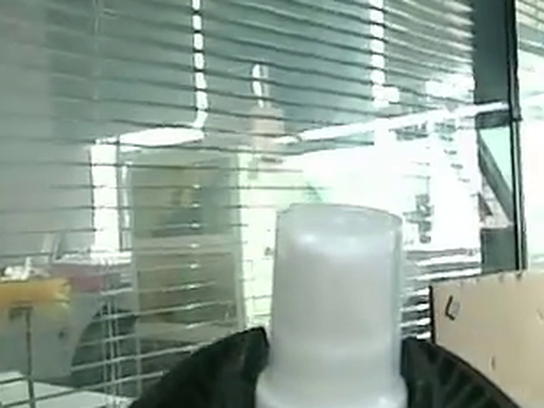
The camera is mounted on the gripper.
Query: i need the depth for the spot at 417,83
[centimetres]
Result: It's roughly 110.9cm from the lens.
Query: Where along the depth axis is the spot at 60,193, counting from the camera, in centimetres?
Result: Roughly 75.4cm from the viewpoint.
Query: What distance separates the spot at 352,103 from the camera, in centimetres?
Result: 101.5cm.
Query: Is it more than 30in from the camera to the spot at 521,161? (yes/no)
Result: Yes.
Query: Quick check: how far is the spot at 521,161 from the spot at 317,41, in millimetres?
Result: It comes to 491mm.
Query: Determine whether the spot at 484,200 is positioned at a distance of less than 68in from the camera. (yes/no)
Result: Yes.
